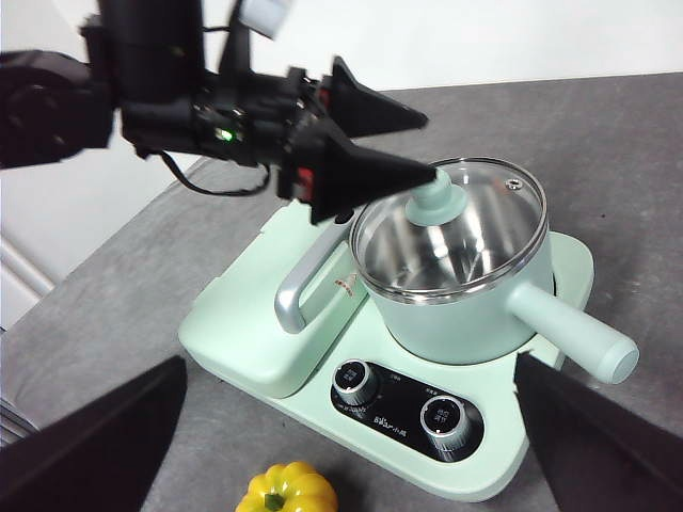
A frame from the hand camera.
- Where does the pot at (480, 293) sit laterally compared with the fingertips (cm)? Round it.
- 9 cm to the right
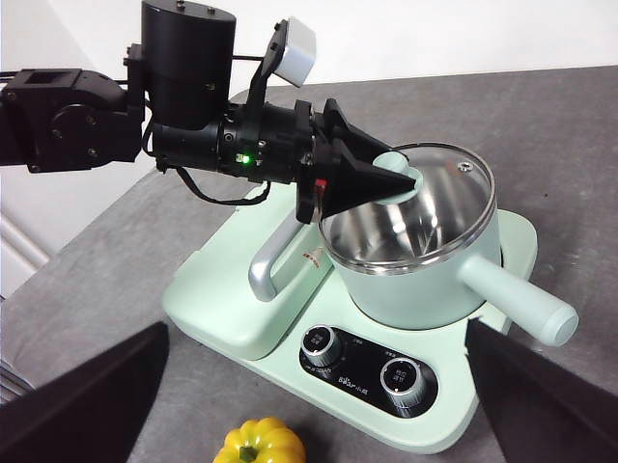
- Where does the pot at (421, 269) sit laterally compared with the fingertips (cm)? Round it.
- 8 cm to the right
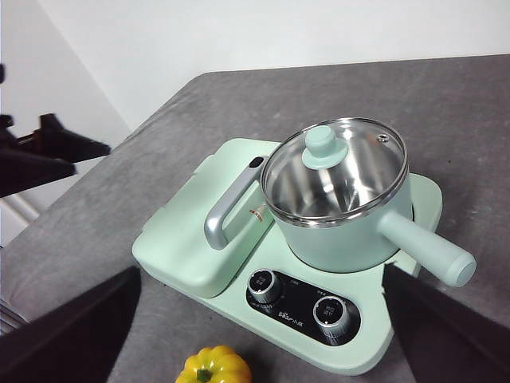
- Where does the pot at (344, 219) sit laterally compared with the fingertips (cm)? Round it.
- 8 cm to the right
